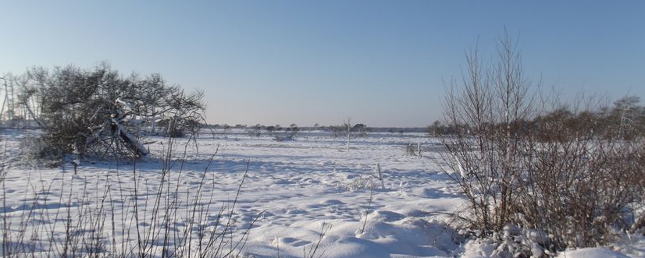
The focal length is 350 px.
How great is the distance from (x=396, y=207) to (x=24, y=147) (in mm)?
13490

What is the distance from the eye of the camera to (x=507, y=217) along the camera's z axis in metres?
4.40

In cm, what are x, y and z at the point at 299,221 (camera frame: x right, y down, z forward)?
(-37, 151, 574)

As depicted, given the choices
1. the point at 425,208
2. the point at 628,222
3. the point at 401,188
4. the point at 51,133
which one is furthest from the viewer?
the point at 51,133

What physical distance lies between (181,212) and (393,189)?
569 cm

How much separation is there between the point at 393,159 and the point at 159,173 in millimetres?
11424

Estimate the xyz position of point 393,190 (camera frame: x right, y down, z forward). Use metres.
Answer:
(1.92, 1.66, 9.46)

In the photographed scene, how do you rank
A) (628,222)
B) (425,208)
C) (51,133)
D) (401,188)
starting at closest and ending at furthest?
(628,222) < (425,208) < (401,188) < (51,133)

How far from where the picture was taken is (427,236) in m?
4.62

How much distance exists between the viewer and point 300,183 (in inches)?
413

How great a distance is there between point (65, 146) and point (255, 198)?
9472 millimetres

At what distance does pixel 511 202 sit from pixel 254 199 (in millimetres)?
5206

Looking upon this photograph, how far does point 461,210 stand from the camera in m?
4.96

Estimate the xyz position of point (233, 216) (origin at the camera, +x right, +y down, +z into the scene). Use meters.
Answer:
(-1.52, 1.51, 6.10)

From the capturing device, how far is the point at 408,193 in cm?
869

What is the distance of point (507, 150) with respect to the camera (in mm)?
4405

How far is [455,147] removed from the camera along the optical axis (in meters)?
4.87

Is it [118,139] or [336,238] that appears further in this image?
[118,139]

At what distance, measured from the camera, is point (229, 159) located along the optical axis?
648 inches

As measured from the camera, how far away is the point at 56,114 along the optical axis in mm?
13641

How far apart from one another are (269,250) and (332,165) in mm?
11205

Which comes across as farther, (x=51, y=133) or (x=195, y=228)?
(x=51, y=133)

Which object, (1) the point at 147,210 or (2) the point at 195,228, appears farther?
(1) the point at 147,210
